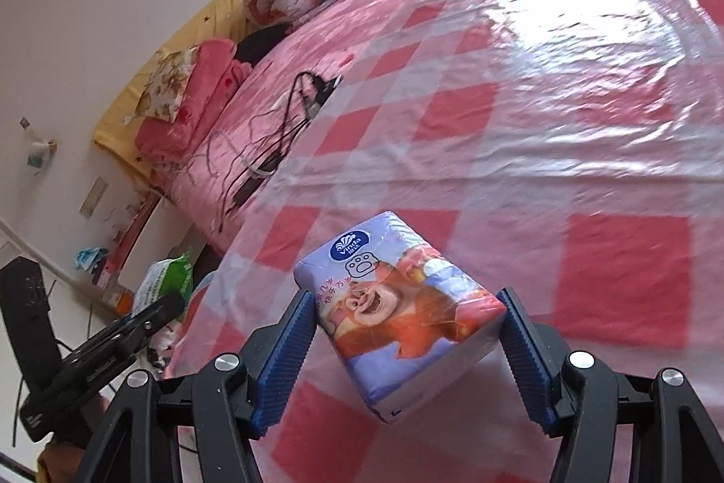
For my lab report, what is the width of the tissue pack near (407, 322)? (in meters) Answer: 0.05 m
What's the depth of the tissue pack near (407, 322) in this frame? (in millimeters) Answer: 101 mm
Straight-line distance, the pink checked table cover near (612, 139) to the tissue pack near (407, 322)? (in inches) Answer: 5 in
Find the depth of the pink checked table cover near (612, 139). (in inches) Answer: 6 in
